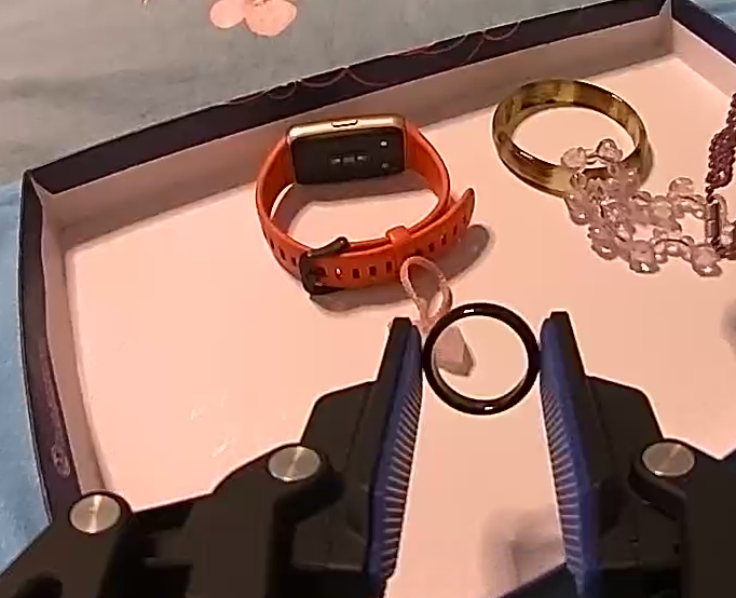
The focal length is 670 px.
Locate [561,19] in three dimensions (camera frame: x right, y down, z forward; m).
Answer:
(0.083, -0.120, 0.261)

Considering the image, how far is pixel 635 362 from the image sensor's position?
190 millimetres

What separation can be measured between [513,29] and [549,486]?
18.5 cm

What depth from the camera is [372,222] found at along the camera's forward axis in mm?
231

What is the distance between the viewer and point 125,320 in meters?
0.212

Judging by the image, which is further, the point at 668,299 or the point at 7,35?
the point at 7,35

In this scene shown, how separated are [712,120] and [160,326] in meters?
0.237

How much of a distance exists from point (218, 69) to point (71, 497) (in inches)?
12.74

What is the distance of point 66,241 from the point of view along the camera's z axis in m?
0.232

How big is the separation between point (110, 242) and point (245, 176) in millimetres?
57

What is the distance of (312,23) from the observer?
0.430 m

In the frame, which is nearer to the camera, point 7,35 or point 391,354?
point 391,354

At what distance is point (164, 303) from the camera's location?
0.215m

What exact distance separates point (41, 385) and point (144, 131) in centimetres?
10.3

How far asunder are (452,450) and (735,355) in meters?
0.094

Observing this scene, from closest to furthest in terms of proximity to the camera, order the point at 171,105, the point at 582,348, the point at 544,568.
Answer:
the point at 544,568 < the point at 582,348 < the point at 171,105

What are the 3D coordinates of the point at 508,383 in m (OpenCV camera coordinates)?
(0.040, 0.025, 0.190)

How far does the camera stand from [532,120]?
0.260m

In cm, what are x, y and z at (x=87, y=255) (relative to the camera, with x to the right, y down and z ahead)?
(-10.3, -1.2, 23.0)

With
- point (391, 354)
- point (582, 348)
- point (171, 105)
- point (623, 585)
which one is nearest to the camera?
point (623, 585)

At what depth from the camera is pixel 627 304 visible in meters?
0.202

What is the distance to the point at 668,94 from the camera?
267 mm

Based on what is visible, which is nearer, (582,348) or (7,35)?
(582,348)
